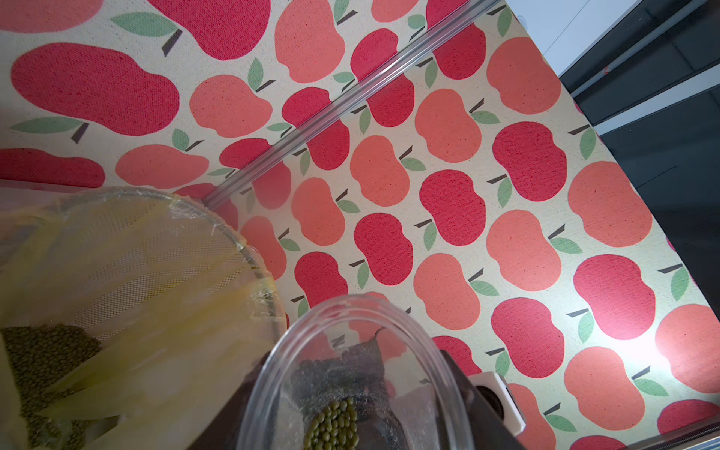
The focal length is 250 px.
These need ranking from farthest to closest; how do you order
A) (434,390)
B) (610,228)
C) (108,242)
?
(610,228) → (108,242) → (434,390)

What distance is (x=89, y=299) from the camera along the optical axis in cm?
29.8

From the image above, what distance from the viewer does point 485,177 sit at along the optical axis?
629mm

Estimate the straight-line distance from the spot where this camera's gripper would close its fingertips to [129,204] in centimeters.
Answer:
25.2

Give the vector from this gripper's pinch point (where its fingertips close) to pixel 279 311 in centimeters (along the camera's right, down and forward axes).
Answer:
(-9.5, 5.7, 22.0)

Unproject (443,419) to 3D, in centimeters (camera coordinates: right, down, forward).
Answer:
(2.2, 4.6, 6.2)

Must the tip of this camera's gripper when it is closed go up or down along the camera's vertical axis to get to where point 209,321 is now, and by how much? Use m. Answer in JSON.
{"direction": "down", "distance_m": 0.062}

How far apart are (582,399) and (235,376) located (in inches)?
30.36

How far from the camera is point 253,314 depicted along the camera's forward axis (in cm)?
29.6

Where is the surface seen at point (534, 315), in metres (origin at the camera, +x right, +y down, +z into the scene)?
(0.430, 0.214, 0.603)

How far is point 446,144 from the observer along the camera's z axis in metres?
0.651

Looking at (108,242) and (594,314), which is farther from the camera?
(594,314)

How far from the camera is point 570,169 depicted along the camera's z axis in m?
0.590

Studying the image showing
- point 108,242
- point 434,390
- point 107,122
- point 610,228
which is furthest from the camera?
point 610,228

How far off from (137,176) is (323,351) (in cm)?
64.8

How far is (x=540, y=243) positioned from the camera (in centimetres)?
60.1

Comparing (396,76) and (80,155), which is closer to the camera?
(80,155)

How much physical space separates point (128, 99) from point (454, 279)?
72.6 centimetres

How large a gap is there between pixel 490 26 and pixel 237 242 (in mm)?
764

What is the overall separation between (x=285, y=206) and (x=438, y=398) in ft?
2.342

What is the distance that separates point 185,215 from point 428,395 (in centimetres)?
29.4

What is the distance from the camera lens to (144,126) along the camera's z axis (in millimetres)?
446

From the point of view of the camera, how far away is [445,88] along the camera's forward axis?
657 millimetres

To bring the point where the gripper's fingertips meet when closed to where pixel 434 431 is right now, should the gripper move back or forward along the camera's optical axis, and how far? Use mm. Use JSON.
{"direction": "back", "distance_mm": 34}

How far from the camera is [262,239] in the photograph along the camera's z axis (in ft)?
2.463

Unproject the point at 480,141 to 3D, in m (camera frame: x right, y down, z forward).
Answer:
(0.315, -0.185, 0.634)

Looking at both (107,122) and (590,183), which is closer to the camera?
(107,122)
